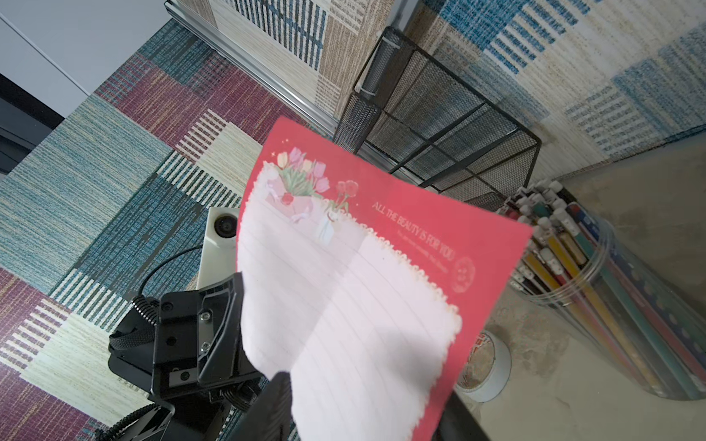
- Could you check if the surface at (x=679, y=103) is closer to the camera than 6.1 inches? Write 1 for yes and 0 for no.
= 0
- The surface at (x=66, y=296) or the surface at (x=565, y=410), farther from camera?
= surface at (x=66, y=296)
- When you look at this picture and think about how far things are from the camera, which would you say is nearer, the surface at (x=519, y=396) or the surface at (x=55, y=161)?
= surface at (x=519, y=396)
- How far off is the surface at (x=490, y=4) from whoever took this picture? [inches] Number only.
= 14.9
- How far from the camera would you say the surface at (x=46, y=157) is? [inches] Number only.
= 25.9
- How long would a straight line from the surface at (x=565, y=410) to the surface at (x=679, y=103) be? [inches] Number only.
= 14.5
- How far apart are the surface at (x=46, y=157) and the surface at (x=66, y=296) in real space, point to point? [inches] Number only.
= 11.8
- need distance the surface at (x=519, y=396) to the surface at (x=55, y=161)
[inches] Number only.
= 39.0
